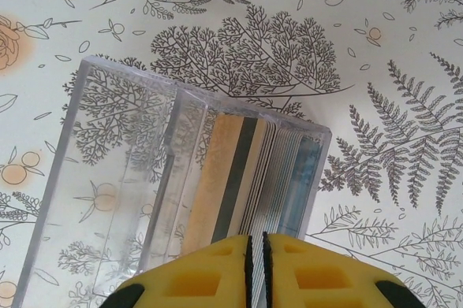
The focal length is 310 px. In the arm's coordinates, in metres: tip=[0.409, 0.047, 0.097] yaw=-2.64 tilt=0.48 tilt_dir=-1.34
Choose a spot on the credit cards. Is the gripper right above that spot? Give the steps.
Credit cards: pixel (268, 174)
Going straight down, the gripper lands at: (236, 198)
Offset right in the picture ~ 0.018 m
Offset up in the picture ~ 0.013 m
Picture right, in the arm's axes = (cos(yaw), sin(yaw)) = (cos(-2.64), sin(-2.64)) = (-0.877, -0.481)
Picture up, in the arm's axes = (-sin(yaw), cos(yaw)) = (0.481, -0.877)
Move = offset right * picture right + offset up * picture up = 0.018 * (-0.877, -0.481) + 0.013 * (0.481, -0.877) = (-0.010, -0.020) m
Target = tip + move = (0.409, 0.047) + (-0.010, -0.020) = (0.399, 0.027) m
Length of the move = sqrt((-0.010)**2 + (-0.020)**2) = 0.022 m
Lined up (within 0.02 m)? 0.022 >= 0.02, so no
